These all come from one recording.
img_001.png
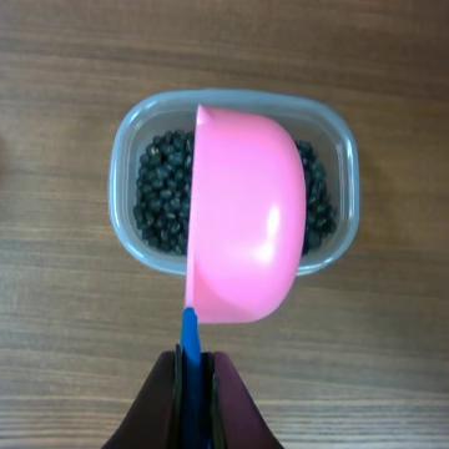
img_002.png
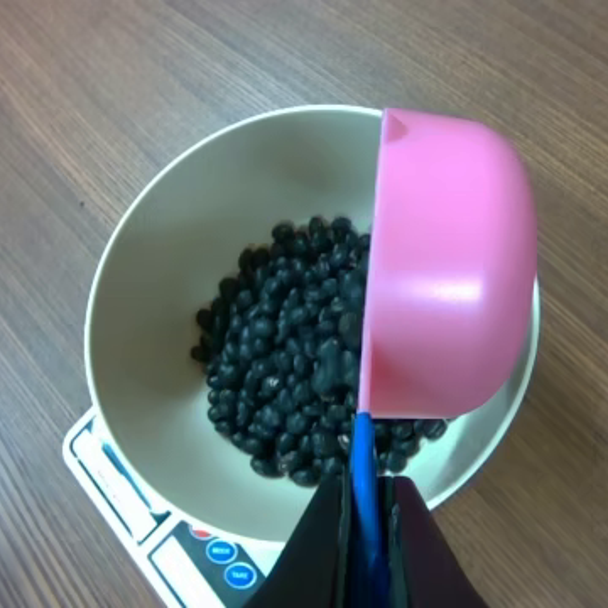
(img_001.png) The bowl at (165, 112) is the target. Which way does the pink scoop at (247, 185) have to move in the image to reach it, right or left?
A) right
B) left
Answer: B) left
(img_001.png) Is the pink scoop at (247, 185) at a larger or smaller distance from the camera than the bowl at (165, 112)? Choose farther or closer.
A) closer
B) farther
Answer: A) closer
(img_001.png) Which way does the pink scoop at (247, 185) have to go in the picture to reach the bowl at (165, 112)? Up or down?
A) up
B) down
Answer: A) up
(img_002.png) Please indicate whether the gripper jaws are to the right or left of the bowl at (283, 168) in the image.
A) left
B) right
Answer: B) right
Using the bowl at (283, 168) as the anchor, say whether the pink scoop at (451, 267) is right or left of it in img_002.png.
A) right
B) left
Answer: A) right
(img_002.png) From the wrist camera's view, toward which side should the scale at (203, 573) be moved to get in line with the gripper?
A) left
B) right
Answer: B) right
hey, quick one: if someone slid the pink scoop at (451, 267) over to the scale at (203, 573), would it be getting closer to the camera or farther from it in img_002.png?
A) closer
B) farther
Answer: B) farther
